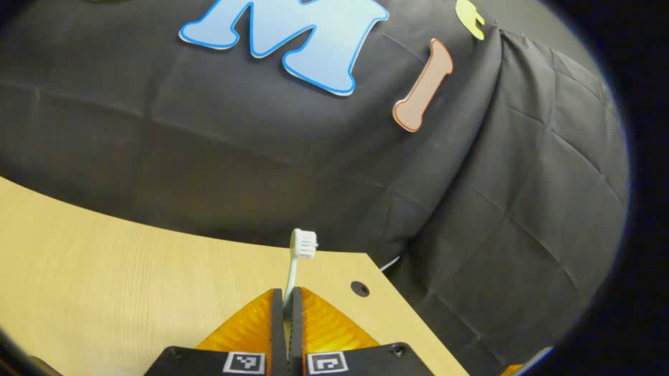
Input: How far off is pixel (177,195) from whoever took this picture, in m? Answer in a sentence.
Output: The distance from the camera to pixel (177,195) is 0.420 m.
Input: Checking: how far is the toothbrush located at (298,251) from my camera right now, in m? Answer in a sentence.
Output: In camera coordinates, the toothbrush located at (298,251) has a depth of 0.152 m.
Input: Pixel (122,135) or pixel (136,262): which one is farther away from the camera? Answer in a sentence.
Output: Between pixel (122,135) and pixel (136,262), the more distant from the lens is pixel (122,135).
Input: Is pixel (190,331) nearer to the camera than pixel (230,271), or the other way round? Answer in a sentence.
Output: Looking at pixel (230,271) and pixel (190,331), what sits nearer the lens is pixel (190,331).
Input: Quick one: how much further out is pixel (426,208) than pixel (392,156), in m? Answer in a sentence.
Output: Subtracting the depth of pixel (392,156) from that of pixel (426,208) gives 0.173 m.
